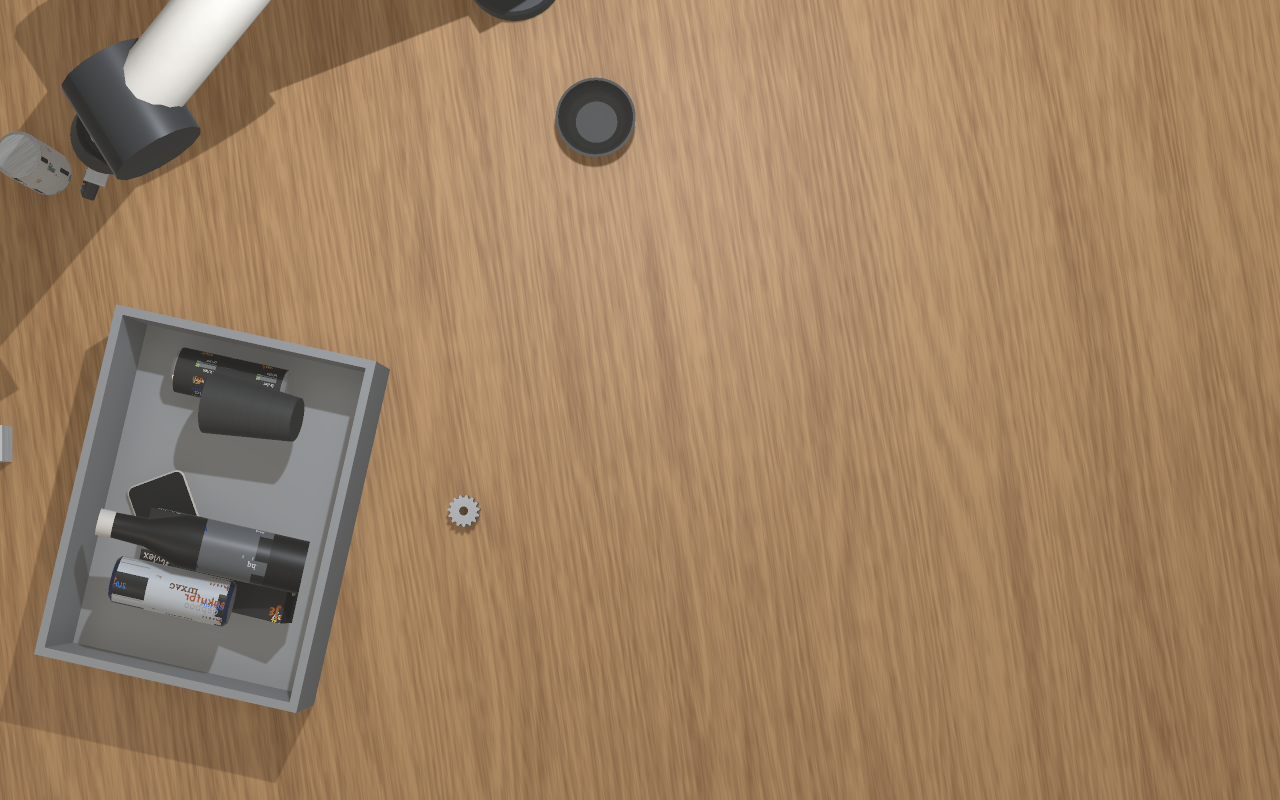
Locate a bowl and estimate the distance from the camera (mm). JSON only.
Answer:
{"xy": [595, 117], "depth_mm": 2635}

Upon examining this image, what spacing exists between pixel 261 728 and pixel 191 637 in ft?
0.44

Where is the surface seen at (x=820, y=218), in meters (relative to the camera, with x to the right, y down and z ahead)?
(0.211, -0.213, 2.627)

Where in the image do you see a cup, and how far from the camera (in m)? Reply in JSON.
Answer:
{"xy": [248, 410], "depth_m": 2.506}

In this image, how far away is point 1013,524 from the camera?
8.534ft

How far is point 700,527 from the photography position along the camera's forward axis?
260.8 centimetres

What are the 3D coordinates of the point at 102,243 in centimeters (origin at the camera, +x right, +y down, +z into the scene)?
(-63.3, -18.4, 264.2)

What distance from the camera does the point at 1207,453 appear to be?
2.60m

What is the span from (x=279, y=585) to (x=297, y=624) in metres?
0.13

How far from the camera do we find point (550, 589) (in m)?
2.61

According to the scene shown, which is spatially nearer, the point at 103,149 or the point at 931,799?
the point at 103,149

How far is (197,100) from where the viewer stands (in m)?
2.65

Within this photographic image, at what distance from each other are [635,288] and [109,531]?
2.165 feet

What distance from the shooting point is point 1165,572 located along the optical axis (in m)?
2.59

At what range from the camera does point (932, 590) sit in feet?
8.52

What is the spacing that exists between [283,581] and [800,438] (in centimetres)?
61.6

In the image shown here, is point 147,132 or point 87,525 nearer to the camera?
point 147,132

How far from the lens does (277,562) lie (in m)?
2.48
